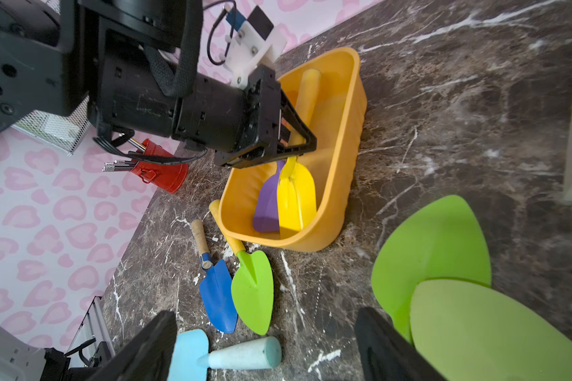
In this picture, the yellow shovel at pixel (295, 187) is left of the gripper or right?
To line up with the yellow shovel at pixel (295, 187), the gripper must shift right.
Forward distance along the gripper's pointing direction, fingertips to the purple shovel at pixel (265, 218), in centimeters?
The approach-axis offset between the TCP and the purple shovel at pixel (265, 218) is 20.3 centimeters.
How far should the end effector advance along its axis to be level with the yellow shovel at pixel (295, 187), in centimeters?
The approach-axis offset between the TCP and the yellow shovel at pixel (295, 187) is 16.6 centimeters.
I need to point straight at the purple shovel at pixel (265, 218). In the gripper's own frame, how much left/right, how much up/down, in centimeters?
The in-plane displacement from the gripper axis to the purple shovel at pixel (265, 218) amounts to 0.3 centimeters to the right and 7.5 centimeters down.
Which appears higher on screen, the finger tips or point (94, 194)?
Point (94, 194) is higher in the shot.
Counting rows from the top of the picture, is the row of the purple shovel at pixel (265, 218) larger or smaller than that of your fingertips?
The row number is smaller for the purple shovel at pixel (265, 218).
